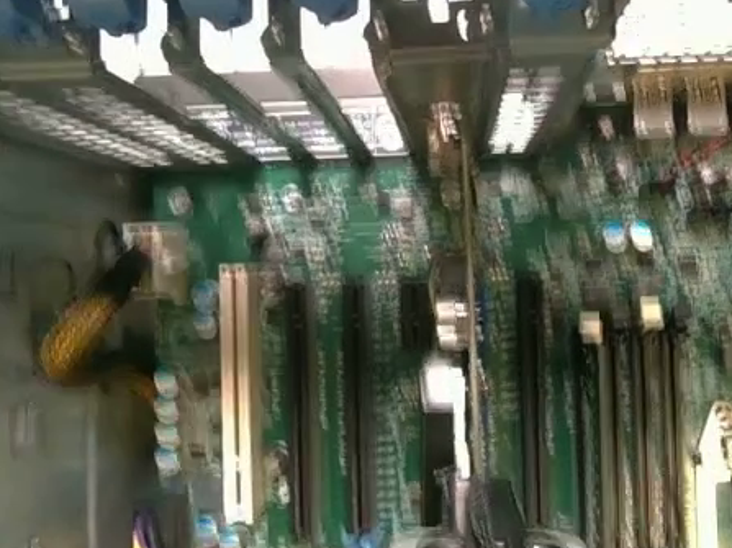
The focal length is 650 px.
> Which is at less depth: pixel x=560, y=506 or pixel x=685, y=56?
pixel x=685, y=56
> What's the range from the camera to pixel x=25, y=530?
187 millimeters
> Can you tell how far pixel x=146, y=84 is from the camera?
149 millimeters
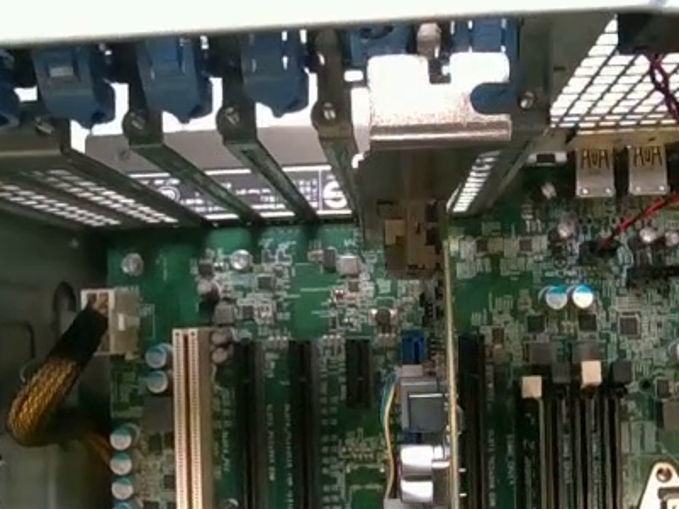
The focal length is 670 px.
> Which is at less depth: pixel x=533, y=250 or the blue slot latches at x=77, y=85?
the blue slot latches at x=77, y=85
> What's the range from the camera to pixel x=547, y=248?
244 millimeters
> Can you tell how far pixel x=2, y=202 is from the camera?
191 millimeters
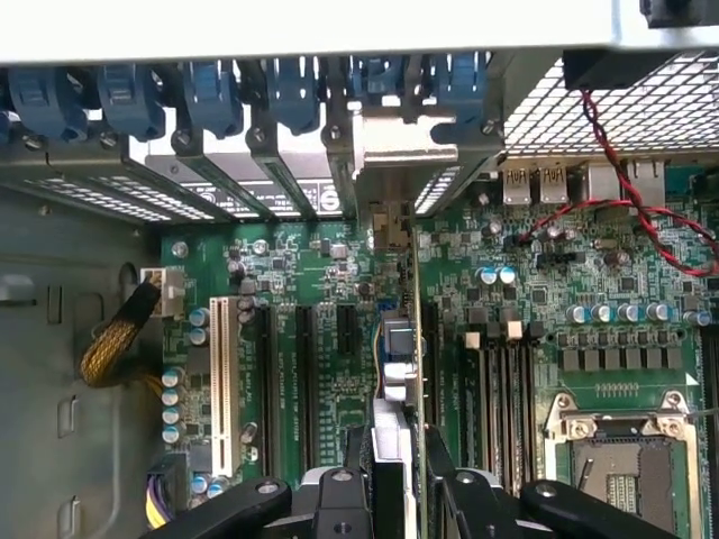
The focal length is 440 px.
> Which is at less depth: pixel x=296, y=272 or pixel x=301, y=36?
pixel x=301, y=36
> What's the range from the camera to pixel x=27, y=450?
146 millimeters
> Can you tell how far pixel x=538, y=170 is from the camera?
212 millimeters
